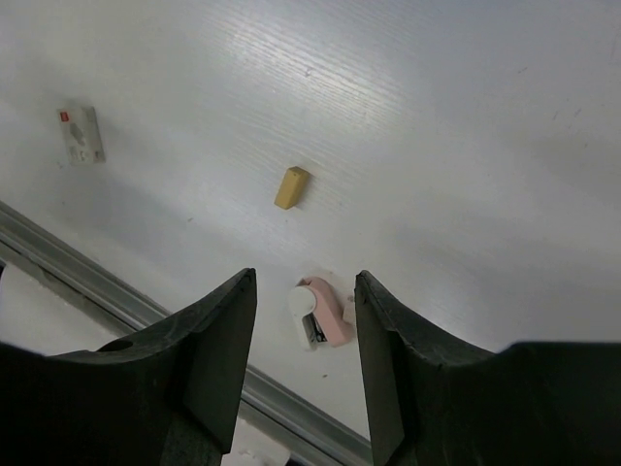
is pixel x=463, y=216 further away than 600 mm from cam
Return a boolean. false
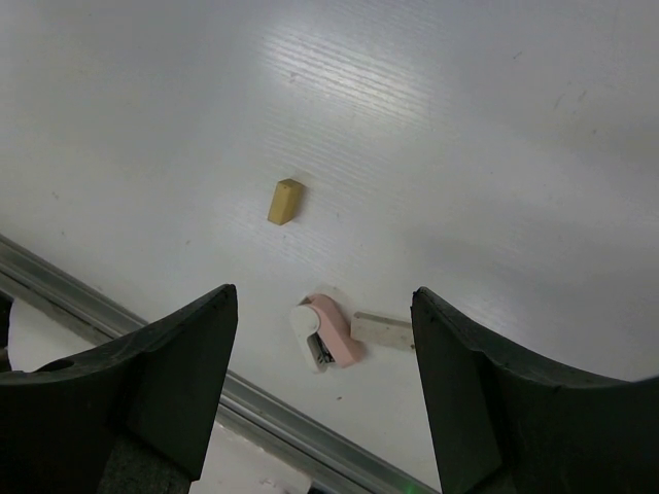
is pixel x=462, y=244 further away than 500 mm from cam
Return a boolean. false
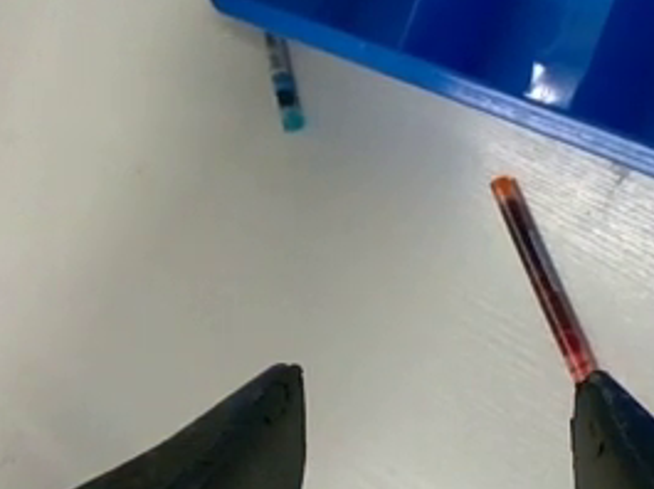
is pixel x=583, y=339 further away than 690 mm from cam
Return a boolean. false
